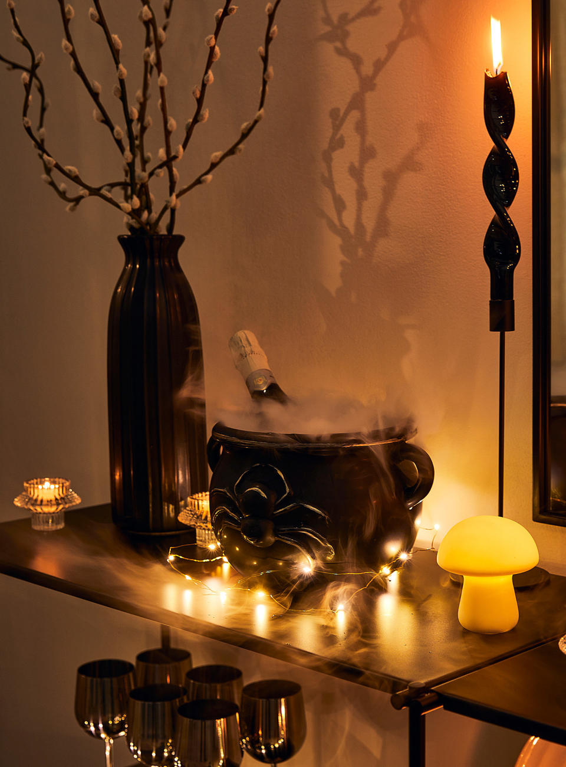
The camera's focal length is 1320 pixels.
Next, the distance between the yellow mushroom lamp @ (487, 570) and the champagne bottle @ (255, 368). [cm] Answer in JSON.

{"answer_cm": 35.7}

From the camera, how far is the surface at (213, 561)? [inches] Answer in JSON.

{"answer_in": 54.3}

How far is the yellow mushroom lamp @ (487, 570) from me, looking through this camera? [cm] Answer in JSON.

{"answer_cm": 113.3}

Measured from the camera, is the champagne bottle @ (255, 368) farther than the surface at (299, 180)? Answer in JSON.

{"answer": false}

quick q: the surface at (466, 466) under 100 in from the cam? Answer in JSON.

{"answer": true}

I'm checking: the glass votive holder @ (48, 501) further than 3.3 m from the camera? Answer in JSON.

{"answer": false}

